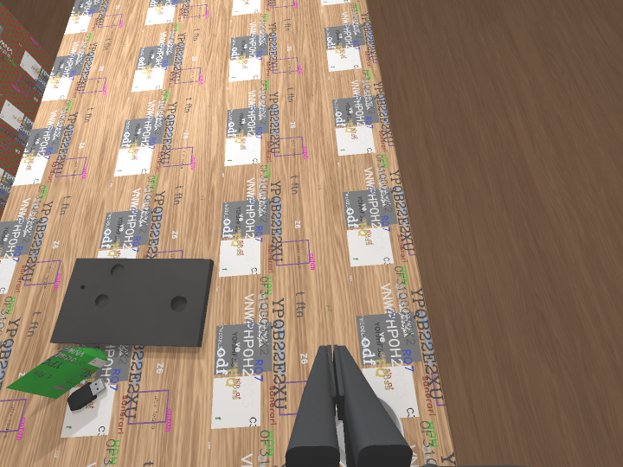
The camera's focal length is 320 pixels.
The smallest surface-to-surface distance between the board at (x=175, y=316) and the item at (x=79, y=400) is 3.3 centimetres.
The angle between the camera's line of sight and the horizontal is 67 deg.
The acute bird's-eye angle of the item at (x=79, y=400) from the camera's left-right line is 34 deg.
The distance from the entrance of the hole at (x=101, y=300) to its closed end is 0.5 centimetres.
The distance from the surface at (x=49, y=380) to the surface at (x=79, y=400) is 3.4 centimetres.
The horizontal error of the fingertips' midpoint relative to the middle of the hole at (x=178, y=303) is 17.9 centimetres.
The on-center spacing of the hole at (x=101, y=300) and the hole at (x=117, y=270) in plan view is 3.6 centimetres.
